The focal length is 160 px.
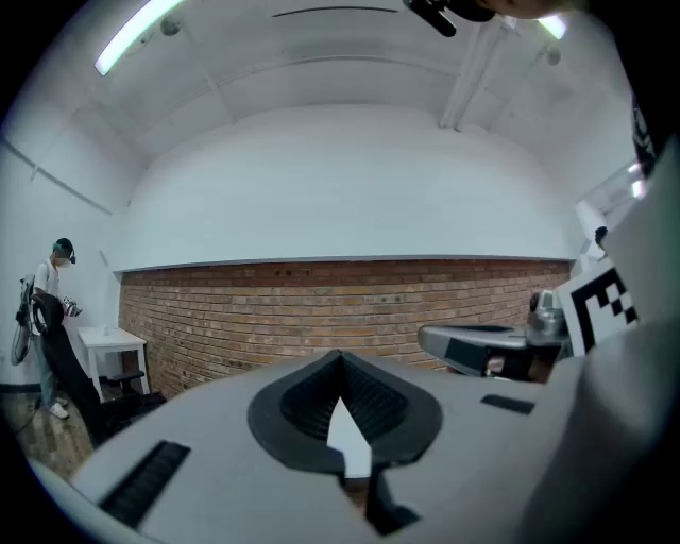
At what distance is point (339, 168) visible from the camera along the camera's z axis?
0.951m

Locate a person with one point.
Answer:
[45,278]

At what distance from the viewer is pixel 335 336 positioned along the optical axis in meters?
0.883

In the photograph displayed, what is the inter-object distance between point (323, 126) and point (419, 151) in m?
0.801

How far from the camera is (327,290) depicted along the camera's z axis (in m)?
0.943

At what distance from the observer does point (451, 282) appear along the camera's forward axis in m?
0.929

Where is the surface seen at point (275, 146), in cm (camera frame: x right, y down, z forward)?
(-51.3, -101.0, 103.9)

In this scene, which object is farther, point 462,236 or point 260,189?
point 260,189

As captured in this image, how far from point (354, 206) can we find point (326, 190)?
20.4cm

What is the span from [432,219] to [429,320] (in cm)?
61.2

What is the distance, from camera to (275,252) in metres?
0.849

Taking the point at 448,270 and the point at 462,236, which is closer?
the point at 462,236

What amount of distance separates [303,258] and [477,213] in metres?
1.183

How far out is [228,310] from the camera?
3.065ft

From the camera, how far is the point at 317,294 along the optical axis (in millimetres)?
940

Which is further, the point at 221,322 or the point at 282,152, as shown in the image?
the point at 282,152

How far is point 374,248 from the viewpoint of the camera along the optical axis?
2.745 ft

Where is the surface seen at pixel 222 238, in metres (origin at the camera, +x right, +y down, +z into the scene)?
(-0.751, -0.215, 0.883)
